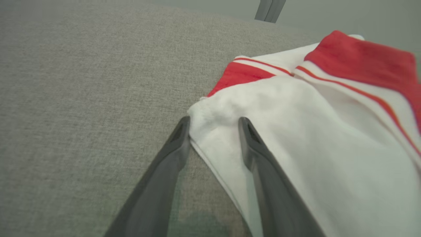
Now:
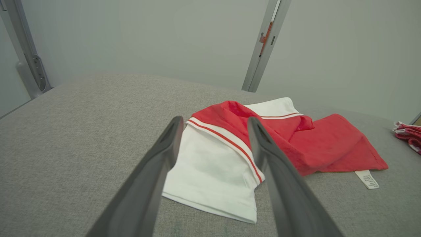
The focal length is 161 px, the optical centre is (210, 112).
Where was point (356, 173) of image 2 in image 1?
out of view
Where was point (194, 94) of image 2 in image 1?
[161, 31]
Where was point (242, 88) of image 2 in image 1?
[257, 18]
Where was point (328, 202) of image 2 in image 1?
out of view
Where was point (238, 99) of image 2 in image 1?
[255, 40]
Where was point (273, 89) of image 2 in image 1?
[302, 19]
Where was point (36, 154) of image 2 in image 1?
out of view
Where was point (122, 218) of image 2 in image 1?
on the gripper
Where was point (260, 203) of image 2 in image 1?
out of view
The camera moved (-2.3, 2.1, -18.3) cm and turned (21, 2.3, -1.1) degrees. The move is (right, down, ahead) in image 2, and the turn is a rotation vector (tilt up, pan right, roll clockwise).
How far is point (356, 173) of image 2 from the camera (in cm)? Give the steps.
In image 1: out of view, so can't triangulate
Depth ≈ 25.4 cm
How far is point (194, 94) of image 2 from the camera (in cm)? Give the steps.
In image 1: (161, 31)
Lens distortion: small
Without the rotation = (161, 31) rotated by (-21, -2.3, 1.1) degrees = (160, 95)
Shift in x = 160 − 194 = -34 px
Pixels from centre = 160 − 210 = -50 px
Depth = (focal length × move right − pixels from centre × move ahead) / shift = (161 × (-2.3) − (-50) × (-18.3)) / (-34) = (-370.3 − 915) / (-34) = -1285.3 / (-34) = 37.8 cm
